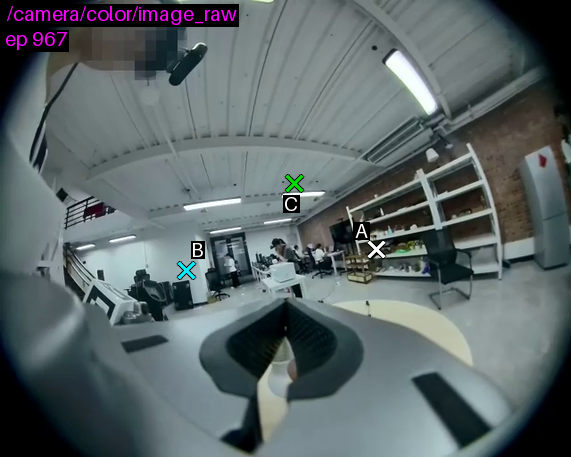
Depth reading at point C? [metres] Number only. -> 3.43
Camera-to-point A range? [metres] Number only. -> 3.20
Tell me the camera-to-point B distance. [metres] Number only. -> 3.59
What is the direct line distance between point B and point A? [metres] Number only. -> 5.60
